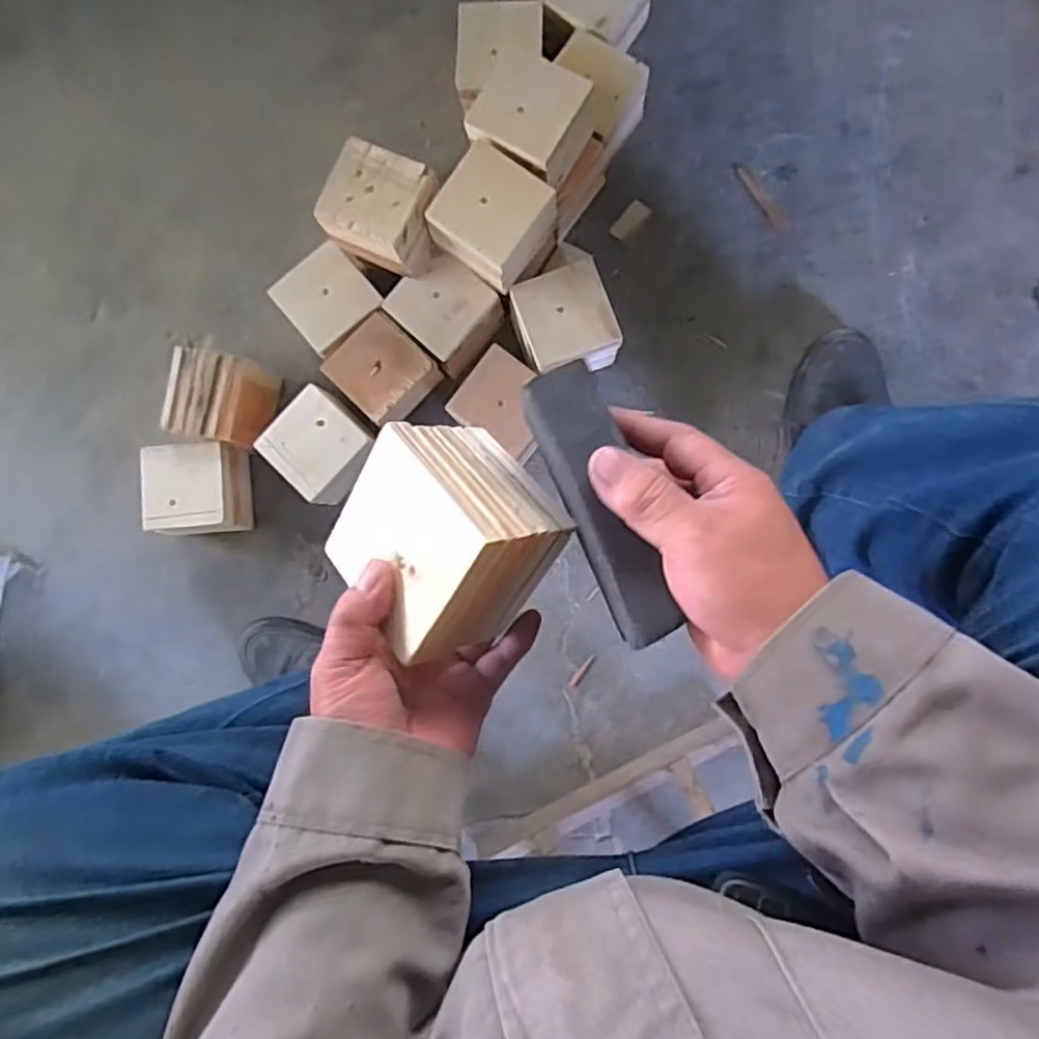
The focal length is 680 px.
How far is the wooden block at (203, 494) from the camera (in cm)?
77.8
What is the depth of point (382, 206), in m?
0.653
